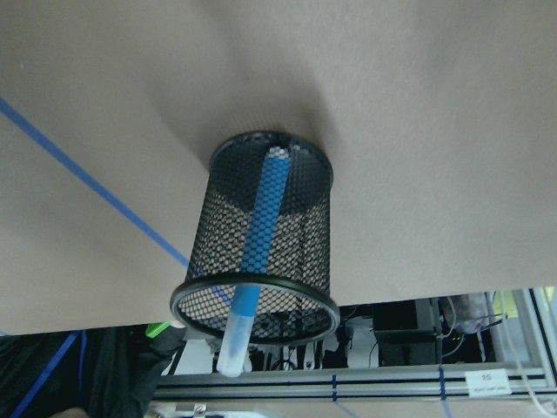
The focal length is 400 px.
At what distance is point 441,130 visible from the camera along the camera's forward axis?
22.2 cm

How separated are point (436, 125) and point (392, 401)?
849mm

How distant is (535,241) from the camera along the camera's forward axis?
0.298 m

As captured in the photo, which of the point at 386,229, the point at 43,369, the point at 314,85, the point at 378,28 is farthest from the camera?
the point at 43,369

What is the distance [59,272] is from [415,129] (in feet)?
1.095

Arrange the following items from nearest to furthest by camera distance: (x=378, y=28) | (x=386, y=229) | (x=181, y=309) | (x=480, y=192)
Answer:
(x=378, y=28)
(x=181, y=309)
(x=480, y=192)
(x=386, y=229)

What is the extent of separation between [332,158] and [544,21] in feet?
0.395

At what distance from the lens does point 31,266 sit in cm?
36.7

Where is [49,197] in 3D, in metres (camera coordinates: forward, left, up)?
(0.288, 0.165, 0.007)

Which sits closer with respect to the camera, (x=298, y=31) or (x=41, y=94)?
(x=298, y=31)

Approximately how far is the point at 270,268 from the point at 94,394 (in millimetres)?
915

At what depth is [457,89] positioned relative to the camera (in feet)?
0.660

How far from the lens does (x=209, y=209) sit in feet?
0.762

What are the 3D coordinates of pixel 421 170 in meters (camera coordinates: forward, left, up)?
(0.247, -0.088, 0.023)

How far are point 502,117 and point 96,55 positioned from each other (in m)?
0.212

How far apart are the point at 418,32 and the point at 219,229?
0.451ft

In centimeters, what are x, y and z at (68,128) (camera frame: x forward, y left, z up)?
(23.6, 12.4, 4.7)

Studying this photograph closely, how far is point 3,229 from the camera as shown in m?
0.323

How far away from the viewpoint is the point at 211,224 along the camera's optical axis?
225mm

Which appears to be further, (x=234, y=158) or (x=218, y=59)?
(x=234, y=158)

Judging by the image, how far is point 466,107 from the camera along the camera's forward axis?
209 millimetres

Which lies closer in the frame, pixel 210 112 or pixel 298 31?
pixel 298 31

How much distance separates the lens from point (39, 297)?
1.371 feet
